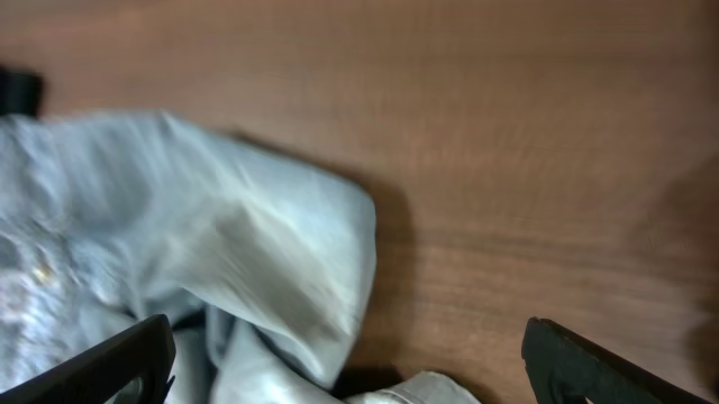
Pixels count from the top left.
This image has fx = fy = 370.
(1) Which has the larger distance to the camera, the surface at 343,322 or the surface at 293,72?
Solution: the surface at 293,72
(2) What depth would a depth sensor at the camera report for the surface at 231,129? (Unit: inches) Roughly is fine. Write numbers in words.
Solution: thirteen inches
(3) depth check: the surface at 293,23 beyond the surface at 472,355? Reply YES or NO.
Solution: YES
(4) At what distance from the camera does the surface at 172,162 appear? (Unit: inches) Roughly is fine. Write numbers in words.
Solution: twelve inches
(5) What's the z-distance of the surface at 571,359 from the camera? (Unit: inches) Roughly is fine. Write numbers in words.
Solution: three inches
